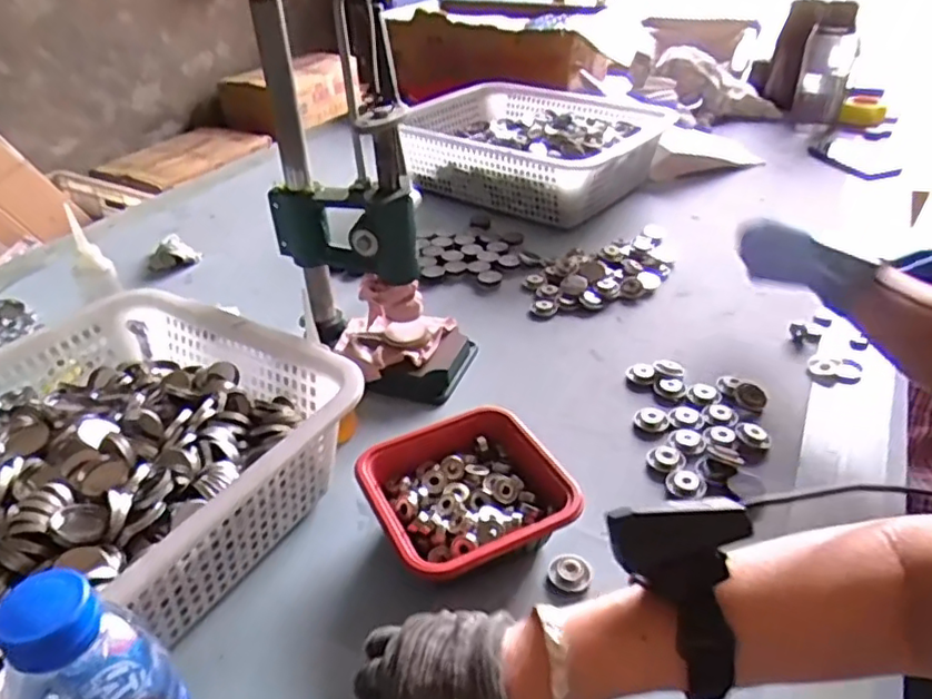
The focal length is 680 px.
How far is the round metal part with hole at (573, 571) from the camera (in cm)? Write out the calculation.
Opposite edges: (547, 574), (593, 574)
True span ≈ 3.7 cm
Span in the image = 593 − 547 = 46 px
Distance from the camera = focal length × true span ÷ span in the image = 680 × 3.7 ÷ 46 = 54.7 cm
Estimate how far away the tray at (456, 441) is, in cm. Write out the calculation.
Opposite edges: (380, 524), (556, 459)
True span ≈ 15.9 cm
Span in the image = √((556 − 380)² + (524 − 459)²) = 188 px
Distance from the camera = focal length × true span ÷ span in the image = 680 × 15.9 ÷ 188 = 57.5 cm
